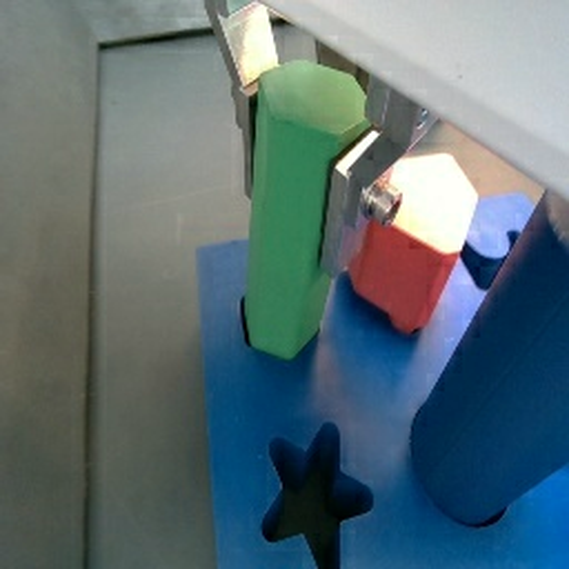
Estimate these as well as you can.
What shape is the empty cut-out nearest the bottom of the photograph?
A star.

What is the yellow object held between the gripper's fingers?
The held object is green, not yellow.

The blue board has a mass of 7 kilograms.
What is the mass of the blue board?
The blue board has a mass of 7 kilograms.

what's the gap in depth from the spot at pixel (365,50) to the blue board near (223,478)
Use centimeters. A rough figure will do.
about 7 cm

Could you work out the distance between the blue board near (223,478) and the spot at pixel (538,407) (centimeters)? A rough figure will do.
about 11 cm

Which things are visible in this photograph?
The photograph shows a metal gripper, a green peg, a red peg, blue pieces and a blue board with a star-shaped hole, all on a grey surface.

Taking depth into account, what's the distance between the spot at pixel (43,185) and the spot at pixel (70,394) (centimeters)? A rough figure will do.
about 13 cm

